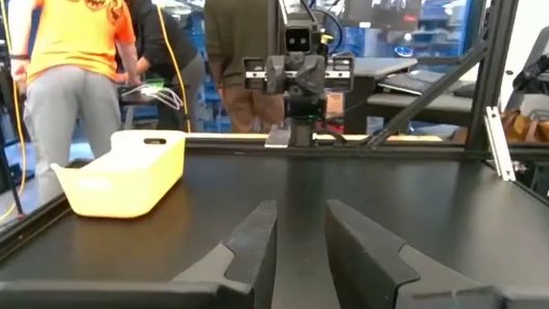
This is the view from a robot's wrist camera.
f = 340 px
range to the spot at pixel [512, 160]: 70.0 centimetres
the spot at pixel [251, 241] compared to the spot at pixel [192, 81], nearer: the spot at pixel [251, 241]
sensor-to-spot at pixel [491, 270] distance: 36.7 centimetres
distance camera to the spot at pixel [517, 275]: 35.9 centimetres
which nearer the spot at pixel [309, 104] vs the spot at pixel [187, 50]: the spot at pixel [309, 104]
